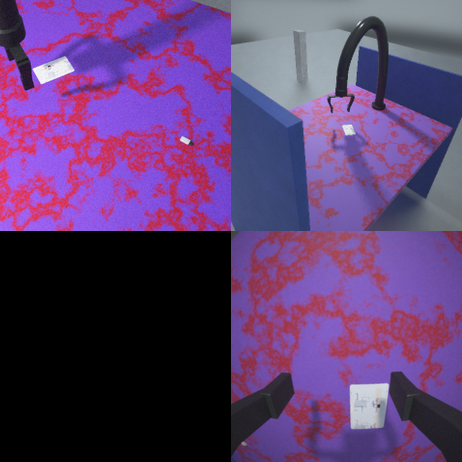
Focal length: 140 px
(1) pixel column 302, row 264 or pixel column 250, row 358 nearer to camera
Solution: pixel column 302, row 264
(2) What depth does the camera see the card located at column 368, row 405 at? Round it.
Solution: 8 in
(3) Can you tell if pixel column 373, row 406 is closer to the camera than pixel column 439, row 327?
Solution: no
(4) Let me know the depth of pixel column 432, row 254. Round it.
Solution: 6 in
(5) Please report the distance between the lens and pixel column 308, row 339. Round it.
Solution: 7 in
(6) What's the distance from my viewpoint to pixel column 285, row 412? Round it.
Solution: 8 in
